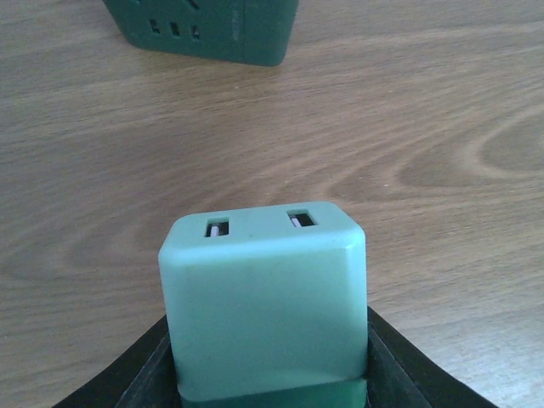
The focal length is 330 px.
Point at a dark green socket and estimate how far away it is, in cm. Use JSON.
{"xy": [203, 30], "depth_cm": 10.5}
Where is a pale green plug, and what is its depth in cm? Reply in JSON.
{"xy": [263, 297], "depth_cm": 6.1}
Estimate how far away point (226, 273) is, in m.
0.060
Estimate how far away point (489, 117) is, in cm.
13.5
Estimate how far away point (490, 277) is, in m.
0.129
